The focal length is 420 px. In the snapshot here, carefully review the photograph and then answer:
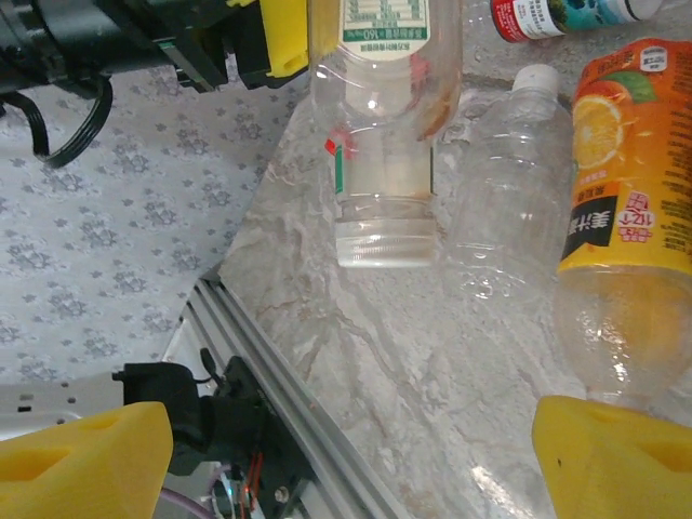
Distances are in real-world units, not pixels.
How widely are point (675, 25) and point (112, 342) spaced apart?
74.9 centimetres

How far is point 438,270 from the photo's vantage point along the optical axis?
341 mm

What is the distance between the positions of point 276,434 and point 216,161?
0.411m

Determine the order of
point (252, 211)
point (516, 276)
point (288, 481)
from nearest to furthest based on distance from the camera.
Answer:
1. point (516, 276)
2. point (288, 481)
3. point (252, 211)

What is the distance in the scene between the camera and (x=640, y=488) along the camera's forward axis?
0.061 m

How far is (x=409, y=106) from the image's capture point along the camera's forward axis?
14.8 centimetres

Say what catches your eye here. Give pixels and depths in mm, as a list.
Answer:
- orange-labelled bottle (633, 216): 194 mm

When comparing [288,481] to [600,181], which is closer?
[600,181]

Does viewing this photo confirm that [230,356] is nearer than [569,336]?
No

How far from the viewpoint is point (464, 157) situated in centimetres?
35.5

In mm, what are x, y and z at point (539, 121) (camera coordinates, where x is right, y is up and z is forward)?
(141, 102, 308)

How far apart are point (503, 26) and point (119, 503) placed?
0.355 m

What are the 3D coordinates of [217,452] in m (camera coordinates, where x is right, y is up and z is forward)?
(-0.123, -0.182, 0.397)

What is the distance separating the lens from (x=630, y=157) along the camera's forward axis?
203 millimetres

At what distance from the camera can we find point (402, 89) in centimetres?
14.5

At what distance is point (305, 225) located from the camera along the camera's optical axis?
1.652 feet

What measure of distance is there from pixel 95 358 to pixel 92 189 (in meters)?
0.268

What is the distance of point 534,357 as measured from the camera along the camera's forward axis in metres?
0.266
